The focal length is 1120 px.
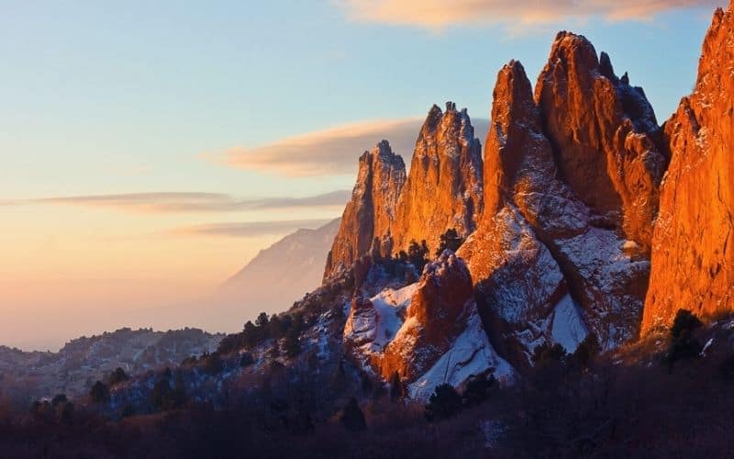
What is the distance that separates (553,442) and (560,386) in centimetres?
637

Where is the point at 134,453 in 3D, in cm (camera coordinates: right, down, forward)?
(-1657, 1592, 7956)

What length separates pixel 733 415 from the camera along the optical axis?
67.2m

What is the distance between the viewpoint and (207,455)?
7288 cm

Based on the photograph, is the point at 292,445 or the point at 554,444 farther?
the point at 292,445

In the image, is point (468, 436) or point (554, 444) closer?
point (554, 444)

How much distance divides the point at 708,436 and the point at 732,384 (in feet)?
41.2

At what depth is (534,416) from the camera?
6662 centimetres

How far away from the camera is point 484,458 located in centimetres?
7031

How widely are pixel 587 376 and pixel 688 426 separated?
13.1 metres

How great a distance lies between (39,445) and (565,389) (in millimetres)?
36118

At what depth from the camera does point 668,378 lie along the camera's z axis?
77688 millimetres

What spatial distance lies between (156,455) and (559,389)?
1083 inches

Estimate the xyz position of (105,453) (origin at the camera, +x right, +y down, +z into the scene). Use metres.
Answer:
(-18.53, 15.81, 79.00)

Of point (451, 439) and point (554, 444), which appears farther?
point (451, 439)

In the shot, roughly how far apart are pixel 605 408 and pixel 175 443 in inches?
1143

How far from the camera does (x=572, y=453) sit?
64.1 meters

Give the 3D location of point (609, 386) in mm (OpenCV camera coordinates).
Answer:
(14873, 9587, 68438)

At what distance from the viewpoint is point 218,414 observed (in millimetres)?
77062

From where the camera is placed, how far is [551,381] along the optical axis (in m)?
70.3

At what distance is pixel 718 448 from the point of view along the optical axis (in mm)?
59500
